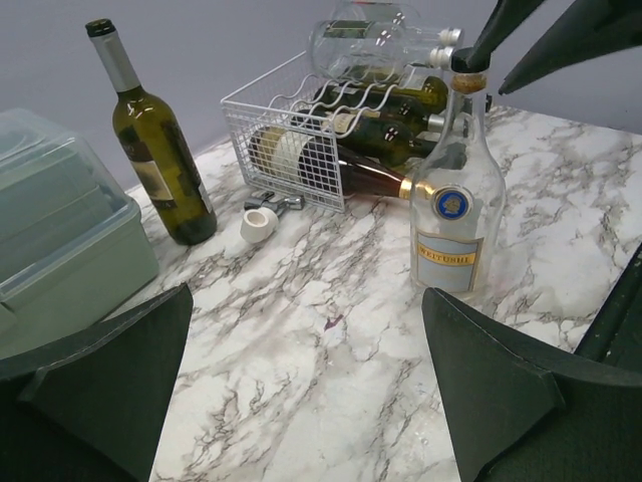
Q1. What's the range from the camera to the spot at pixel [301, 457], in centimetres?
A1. approximately 34.4 cm

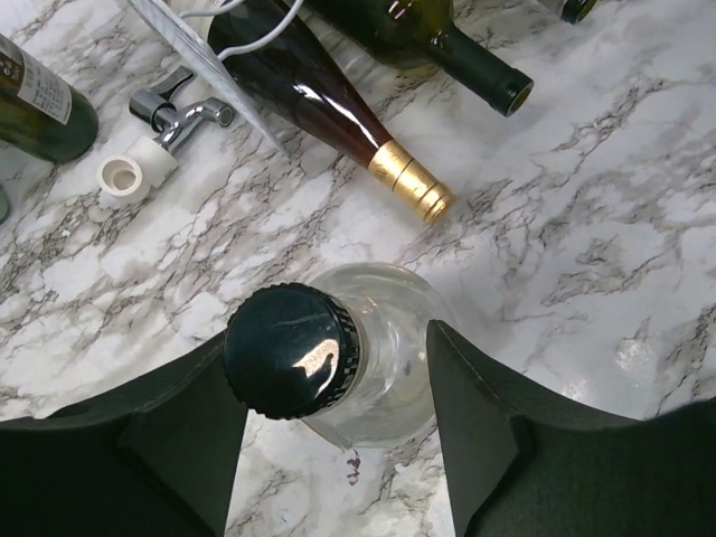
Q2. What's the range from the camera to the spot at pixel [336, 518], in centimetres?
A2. approximately 32.2 cm

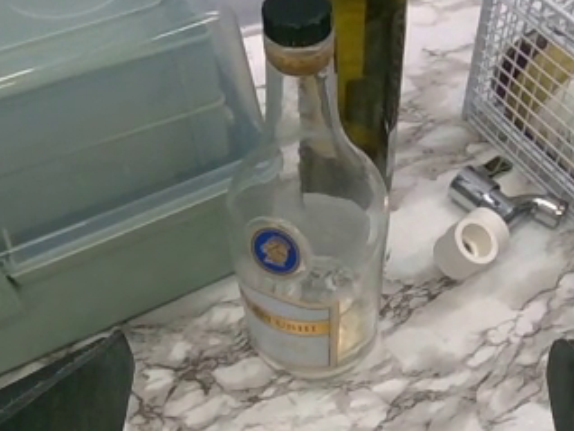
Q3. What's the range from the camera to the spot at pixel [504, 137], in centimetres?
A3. approximately 57.3 cm

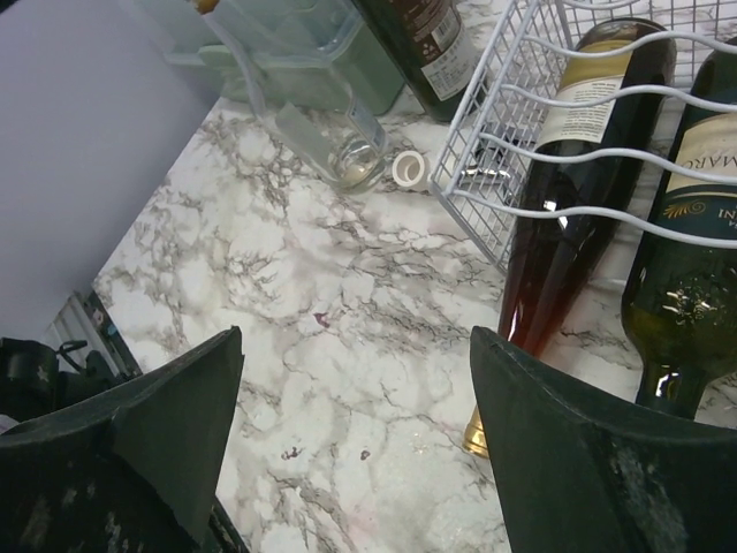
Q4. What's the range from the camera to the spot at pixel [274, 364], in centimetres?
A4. approximately 48.5 cm

